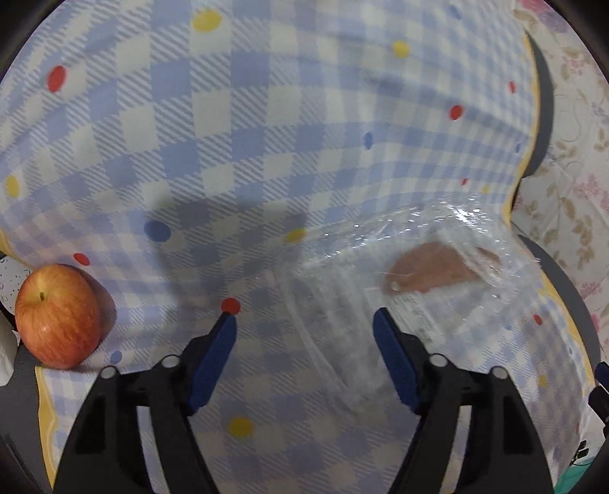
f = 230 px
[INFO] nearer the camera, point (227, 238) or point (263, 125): Point (263, 125)
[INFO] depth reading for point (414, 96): 113 millimeters
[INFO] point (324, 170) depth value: 128 millimeters
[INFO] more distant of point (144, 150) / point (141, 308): Point (141, 308)
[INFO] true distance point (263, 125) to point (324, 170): 49 millimeters
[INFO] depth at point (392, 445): 91 millimeters
